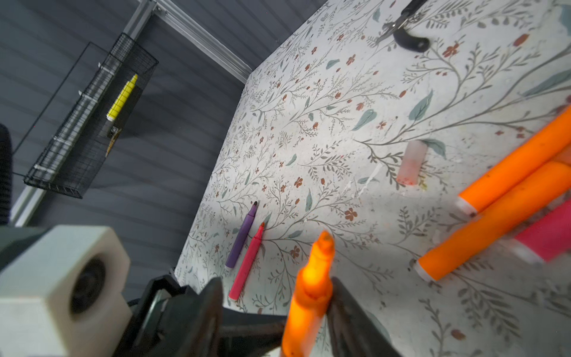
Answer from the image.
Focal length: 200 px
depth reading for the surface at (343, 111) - 28.7 centimeters
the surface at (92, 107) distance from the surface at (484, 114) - 77.4 centimeters
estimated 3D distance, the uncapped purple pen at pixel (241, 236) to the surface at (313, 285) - 30.2 centimeters
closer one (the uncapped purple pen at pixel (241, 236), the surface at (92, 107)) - The uncapped purple pen at pixel (241, 236)
